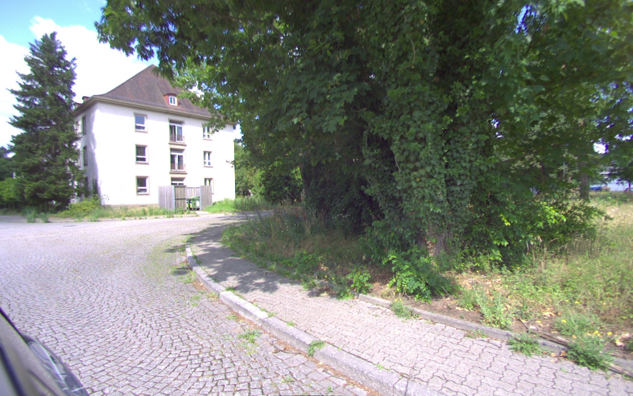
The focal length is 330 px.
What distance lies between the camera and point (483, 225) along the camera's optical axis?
5280 millimetres

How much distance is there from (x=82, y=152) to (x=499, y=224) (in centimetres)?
3739

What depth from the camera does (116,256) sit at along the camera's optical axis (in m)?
9.14

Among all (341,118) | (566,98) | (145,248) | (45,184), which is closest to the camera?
(341,118)

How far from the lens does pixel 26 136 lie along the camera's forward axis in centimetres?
3117

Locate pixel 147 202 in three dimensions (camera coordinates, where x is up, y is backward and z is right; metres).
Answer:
(-0.59, -38.25, -19.04)

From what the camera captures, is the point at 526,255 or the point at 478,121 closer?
the point at 478,121

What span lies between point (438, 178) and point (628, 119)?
380cm

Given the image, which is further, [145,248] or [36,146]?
[36,146]

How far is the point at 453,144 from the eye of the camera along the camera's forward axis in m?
4.87

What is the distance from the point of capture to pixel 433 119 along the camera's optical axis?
4473 millimetres

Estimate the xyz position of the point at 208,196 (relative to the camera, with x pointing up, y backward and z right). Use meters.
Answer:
(0.07, -33.55, -10.54)

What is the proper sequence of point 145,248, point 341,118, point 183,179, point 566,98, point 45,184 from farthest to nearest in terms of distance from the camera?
point 183,179
point 45,184
point 145,248
point 566,98
point 341,118

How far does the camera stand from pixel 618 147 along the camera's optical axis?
5075 millimetres

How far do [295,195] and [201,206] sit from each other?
34.0 ft

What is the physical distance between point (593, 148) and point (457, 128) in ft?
8.26

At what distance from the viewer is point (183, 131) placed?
41.7 metres

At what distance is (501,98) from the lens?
179 inches

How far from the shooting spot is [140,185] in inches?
1597

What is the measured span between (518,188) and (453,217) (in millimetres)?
2026

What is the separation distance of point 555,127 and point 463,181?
2551 mm

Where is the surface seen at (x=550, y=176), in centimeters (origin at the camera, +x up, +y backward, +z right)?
(39, -665, 482)

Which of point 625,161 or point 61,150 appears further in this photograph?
point 61,150
